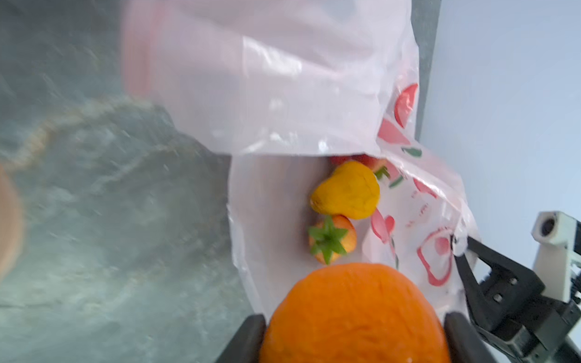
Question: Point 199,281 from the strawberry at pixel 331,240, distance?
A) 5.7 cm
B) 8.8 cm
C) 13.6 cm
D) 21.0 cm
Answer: C

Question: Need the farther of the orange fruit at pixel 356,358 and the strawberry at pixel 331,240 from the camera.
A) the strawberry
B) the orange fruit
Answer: A

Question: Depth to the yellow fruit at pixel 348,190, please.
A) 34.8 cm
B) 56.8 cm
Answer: A

